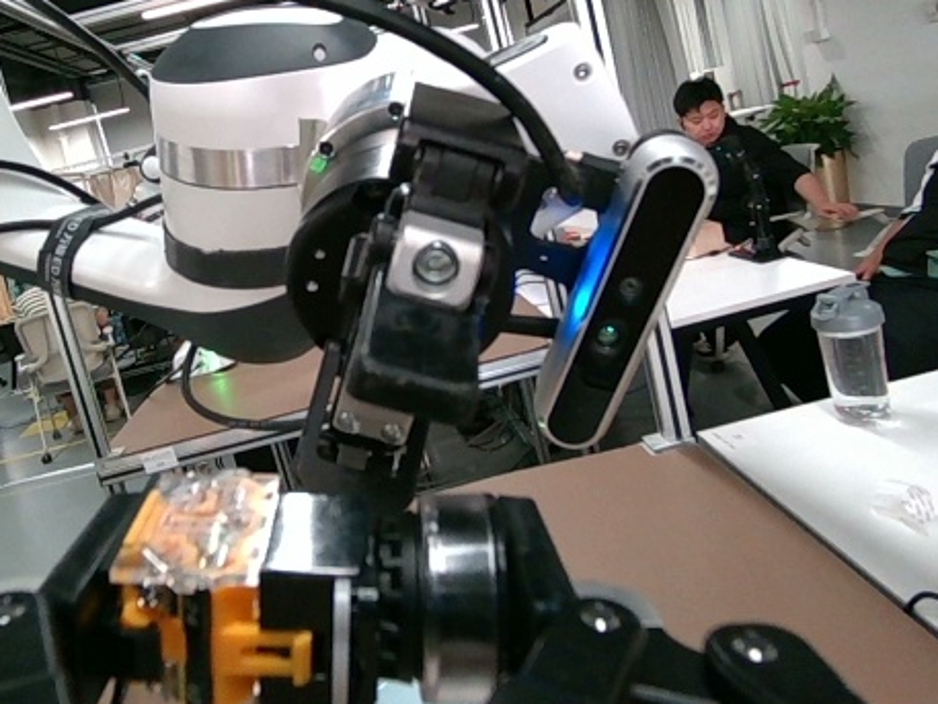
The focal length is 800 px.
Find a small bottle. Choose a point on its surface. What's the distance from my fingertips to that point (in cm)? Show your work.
Where the fingertips would meet: at (328, 533), depth: about 16.4 cm
Small bottle: at (848, 321), depth: about 115.5 cm
Ahead = object depth - fingertip depth = 115.5 - 16.4 = 99.1 cm
Right of the fingertips: about 69.7 cm
Down from the fingertips: about 5.4 cm
Straight-line distance = sqrt(ahead^2 + right^2 + down^2) = sqrt(99.1^2 + 69.7^2 + 5.4^2) = 121.3 cm
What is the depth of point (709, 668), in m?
0.103
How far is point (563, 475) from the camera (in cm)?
124.2
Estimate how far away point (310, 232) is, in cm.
25.9
